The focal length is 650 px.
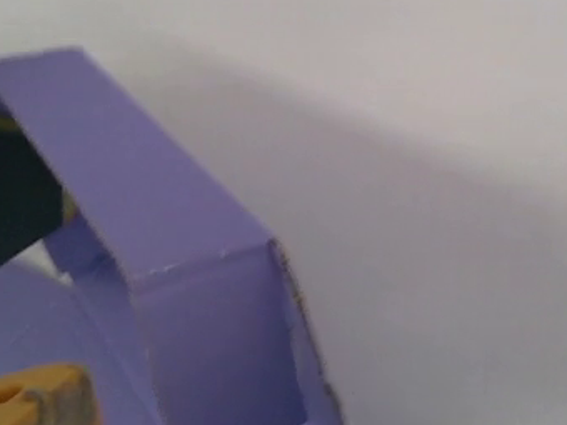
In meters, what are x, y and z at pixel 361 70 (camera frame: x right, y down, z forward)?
(0.041, -0.075, 0.339)

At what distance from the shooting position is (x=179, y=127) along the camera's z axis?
35.2 centimetres

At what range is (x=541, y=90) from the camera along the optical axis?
0.307m

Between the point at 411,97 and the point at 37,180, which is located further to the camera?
the point at 411,97

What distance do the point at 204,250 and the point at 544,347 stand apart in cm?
17.1

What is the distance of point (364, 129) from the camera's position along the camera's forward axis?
1.059ft

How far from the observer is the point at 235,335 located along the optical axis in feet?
0.509

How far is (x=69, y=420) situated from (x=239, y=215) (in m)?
0.071

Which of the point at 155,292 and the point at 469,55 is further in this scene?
the point at 469,55

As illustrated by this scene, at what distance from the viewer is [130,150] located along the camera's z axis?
0.181m

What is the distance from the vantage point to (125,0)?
40.5 centimetres

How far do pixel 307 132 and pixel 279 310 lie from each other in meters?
0.186

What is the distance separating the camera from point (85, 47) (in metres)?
0.394

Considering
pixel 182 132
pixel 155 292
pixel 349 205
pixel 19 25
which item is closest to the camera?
pixel 155 292

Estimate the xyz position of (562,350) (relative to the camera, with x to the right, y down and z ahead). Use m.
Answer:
(0.112, 0.055, 0.255)

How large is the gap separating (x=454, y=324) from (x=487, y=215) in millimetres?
52

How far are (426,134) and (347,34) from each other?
8.0 cm

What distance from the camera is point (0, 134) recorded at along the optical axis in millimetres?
221

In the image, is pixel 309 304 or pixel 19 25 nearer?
pixel 309 304

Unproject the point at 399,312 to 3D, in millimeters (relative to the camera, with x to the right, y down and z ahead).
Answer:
(50, 42, 279)

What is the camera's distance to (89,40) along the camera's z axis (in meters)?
0.397

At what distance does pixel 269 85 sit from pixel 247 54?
0.028 meters

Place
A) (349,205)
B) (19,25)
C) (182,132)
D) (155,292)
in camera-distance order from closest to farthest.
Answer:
(155,292) < (349,205) < (182,132) < (19,25)
